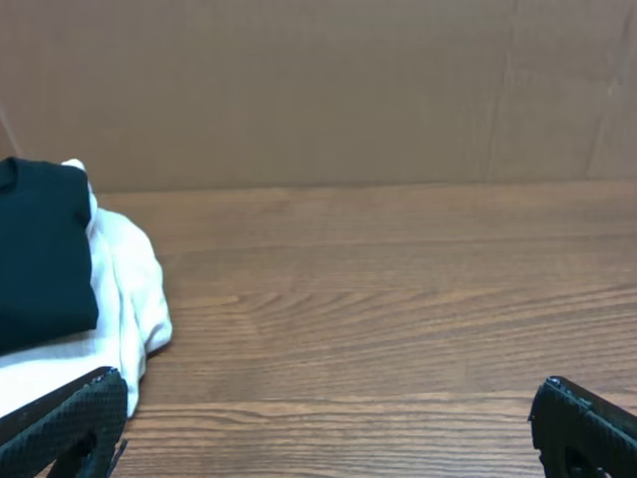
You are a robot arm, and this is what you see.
Query: From fingertips to the black garment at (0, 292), what's the distance in cm?
Result: About 24.5 centimeters.
